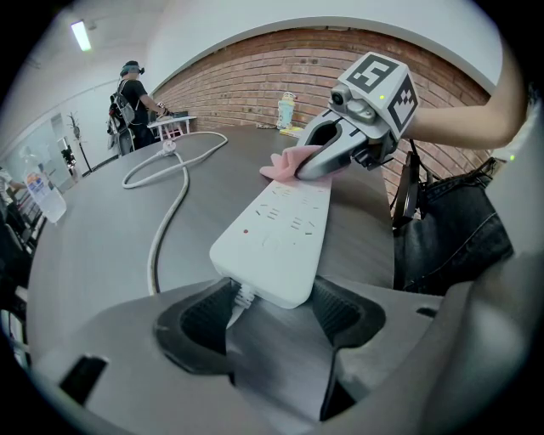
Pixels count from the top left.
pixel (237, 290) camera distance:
10.4 centimeters
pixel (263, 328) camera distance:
8.2 centimeters
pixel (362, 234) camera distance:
16.6 centimeters
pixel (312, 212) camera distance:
14.2 centimeters
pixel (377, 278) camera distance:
11.9 centimeters
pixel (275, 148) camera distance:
39.1 centimeters
